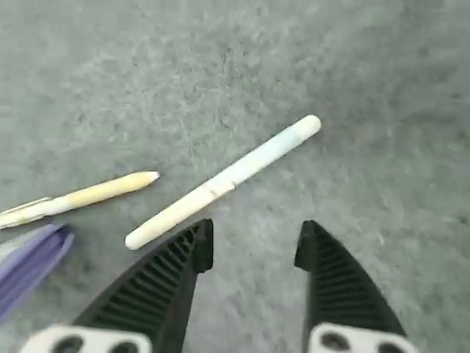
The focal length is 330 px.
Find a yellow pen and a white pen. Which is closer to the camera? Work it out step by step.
Yellow pen: pixel (81, 197), depth: about 22.8 cm
White pen: pixel (224, 182), depth: about 19.9 cm
Comparison: 19.9 < 22.8
Closer: white pen
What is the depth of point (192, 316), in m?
0.212
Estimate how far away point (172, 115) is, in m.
0.224
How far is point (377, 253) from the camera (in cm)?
18.7
